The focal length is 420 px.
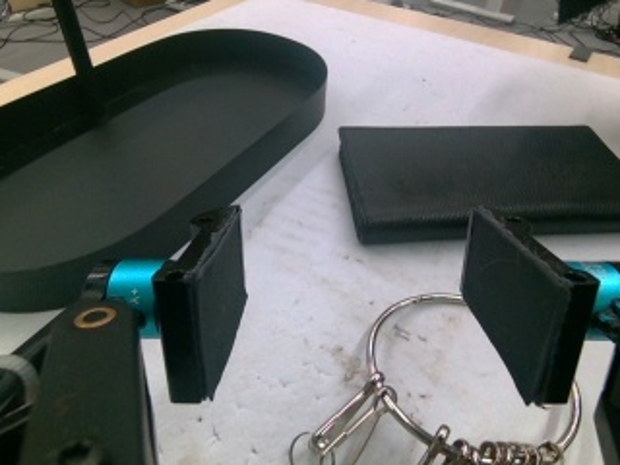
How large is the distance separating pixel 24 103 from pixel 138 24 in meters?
2.147

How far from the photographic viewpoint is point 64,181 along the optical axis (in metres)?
0.261

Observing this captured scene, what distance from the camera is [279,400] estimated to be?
17.1 cm

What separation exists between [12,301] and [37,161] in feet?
0.397

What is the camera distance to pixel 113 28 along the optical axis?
2.022 meters

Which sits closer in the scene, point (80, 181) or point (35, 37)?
point (80, 181)

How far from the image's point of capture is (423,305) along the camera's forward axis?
0.678 ft

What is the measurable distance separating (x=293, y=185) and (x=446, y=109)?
16.3 centimetres

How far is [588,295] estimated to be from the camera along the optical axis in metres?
0.069

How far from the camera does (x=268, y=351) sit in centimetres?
18.6

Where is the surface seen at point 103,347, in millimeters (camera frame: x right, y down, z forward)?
(-30, 17, 62)

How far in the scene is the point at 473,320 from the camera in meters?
0.201

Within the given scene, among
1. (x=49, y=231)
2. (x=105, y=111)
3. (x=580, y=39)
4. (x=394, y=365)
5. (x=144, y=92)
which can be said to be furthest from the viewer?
(x=580, y=39)

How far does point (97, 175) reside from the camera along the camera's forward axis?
0.266 m

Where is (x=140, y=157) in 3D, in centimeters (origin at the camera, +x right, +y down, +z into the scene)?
(-11.3, -5.0, 28.2)

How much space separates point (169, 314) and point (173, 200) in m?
0.189

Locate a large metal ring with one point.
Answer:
(411, 301)

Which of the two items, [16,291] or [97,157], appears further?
[97,157]
